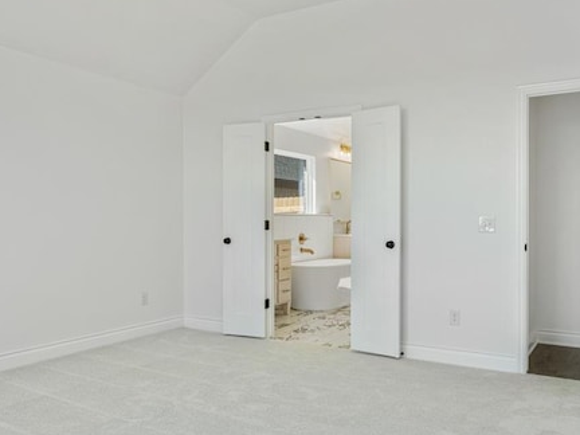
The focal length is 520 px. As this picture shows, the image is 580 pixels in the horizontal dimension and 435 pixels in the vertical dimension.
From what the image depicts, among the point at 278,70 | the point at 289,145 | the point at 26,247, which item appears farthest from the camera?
the point at 289,145

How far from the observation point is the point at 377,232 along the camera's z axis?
4267 millimetres

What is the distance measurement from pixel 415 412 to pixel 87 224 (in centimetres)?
315

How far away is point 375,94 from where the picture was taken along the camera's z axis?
4388 millimetres

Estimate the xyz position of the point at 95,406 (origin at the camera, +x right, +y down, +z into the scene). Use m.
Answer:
(-1.15, 1.12, 3.15)

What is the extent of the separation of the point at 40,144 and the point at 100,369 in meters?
1.83

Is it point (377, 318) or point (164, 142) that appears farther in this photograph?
point (164, 142)

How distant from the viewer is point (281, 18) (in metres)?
4.84

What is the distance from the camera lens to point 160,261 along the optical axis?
5.29 m

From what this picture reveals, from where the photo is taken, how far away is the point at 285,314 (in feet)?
19.9

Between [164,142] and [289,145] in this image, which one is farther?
[289,145]

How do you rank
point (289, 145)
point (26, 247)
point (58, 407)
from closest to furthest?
point (58, 407) → point (26, 247) → point (289, 145)

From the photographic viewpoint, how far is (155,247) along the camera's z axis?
206 inches

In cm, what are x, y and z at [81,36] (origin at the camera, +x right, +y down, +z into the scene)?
(-165, -143, 417)

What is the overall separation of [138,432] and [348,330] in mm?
2804

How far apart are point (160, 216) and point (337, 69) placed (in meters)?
2.28

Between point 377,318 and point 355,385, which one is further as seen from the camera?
point 377,318

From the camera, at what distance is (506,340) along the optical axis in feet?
12.4

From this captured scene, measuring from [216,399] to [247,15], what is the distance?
3371mm

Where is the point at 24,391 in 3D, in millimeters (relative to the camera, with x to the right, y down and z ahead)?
(-1717, 1126, 3460)

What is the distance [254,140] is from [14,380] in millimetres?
2756

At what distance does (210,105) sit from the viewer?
5.35 m

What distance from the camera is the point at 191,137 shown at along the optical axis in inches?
215
